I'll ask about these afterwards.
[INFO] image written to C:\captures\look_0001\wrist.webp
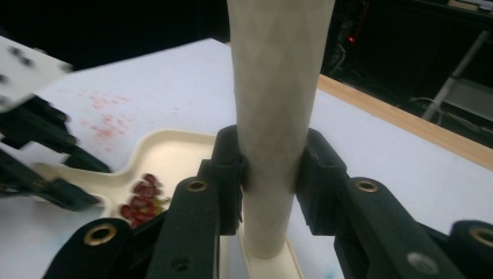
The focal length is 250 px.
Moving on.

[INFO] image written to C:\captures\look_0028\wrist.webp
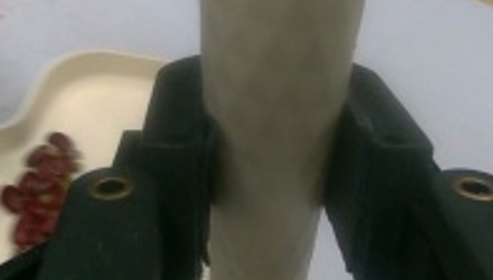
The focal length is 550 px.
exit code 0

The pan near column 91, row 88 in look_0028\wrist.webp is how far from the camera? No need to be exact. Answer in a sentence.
From the lens, the pan near column 91, row 88 in look_0028\wrist.webp is about 0.3 m away.
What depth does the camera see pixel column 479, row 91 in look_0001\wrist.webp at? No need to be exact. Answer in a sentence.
Measured from the camera, pixel column 479, row 91 in look_0001\wrist.webp is 1.3 m away.
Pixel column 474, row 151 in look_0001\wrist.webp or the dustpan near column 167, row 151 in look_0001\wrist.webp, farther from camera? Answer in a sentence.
Between pixel column 474, row 151 in look_0001\wrist.webp and the dustpan near column 167, row 151 in look_0001\wrist.webp, the one lying at greater depth is pixel column 474, row 151 in look_0001\wrist.webp.
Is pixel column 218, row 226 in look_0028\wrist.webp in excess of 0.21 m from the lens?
no
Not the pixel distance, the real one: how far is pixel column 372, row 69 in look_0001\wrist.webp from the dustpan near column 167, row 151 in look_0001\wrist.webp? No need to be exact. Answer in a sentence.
The distance separating pixel column 372, row 69 in look_0001\wrist.webp and the dustpan near column 167, row 151 in look_0001\wrist.webp is roughly 1.8 m.
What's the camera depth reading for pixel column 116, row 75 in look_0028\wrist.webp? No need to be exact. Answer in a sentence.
The range from the camera to pixel column 116, row 75 in look_0028\wrist.webp is 0.3 m.
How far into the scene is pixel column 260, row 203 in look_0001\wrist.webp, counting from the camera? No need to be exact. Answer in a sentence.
From where the picture was taken, pixel column 260, row 203 in look_0001\wrist.webp is about 0.1 m away.
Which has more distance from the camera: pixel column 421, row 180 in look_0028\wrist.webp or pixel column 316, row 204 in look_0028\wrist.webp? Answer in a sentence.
Ranking pixel column 316, row 204 in look_0028\wrist.webp and pixel column 421, row 180 in look_0028\wrist.webp by depth, the farther comes out as pixel column 316, row 204 in look_0028\wrist.webp.
